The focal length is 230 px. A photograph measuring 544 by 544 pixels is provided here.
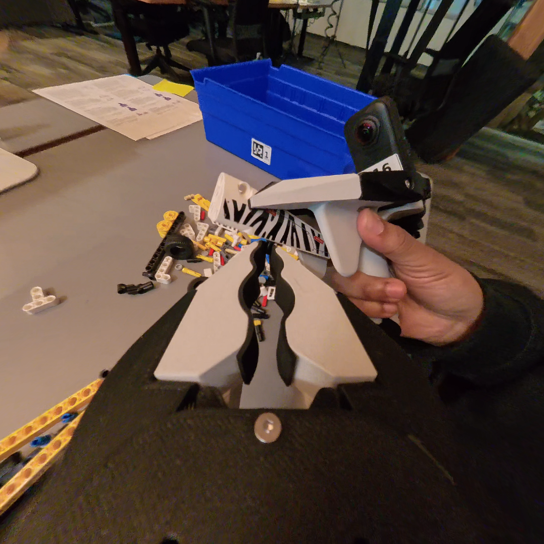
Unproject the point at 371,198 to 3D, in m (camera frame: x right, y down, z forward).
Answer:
(0.060, -0.044, 0.137)

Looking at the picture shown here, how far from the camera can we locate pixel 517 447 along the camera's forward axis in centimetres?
17.4

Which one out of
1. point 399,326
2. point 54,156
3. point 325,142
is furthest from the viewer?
point 54,156

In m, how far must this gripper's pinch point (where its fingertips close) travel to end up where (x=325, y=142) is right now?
0.23

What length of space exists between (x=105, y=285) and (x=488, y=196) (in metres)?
2.74

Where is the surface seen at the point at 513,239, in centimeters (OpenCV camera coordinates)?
(171.2, -23.2, 161.8)

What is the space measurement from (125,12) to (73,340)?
2.58 m

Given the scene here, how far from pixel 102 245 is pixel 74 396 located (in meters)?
0.18

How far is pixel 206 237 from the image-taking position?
0.933 ft

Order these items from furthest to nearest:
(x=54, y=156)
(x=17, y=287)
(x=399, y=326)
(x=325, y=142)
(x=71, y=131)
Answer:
(x=71, y=131) → (x=54, y=156) → (x=325, y=142) → (x=17, y=287) → (x=399, y=326)

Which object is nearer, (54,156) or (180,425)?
(180,425)

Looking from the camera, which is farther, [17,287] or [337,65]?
[337,65]

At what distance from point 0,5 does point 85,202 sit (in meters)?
0.19

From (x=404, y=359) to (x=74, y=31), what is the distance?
17.157ft

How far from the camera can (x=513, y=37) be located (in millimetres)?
1661

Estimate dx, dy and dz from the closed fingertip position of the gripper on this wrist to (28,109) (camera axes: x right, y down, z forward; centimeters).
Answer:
(-44.8, -28.5, 26.8)

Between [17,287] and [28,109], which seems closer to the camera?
[17,287]

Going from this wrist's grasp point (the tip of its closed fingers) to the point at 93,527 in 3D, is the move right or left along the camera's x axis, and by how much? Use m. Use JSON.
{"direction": "left", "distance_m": 0.029}

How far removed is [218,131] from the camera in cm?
40.8

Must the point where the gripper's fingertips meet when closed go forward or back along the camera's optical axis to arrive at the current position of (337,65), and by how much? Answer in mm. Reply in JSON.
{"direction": "forward", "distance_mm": 3643}

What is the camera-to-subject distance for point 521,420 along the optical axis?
185mm

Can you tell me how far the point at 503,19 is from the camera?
3.41 metres

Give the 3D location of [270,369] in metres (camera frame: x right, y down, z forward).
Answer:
(-0.002, 0.089, 0.209)

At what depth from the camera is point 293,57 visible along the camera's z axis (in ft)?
12.33

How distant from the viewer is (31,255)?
245 millimetres

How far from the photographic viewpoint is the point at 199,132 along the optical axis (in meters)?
0.46

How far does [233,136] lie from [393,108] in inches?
10.97
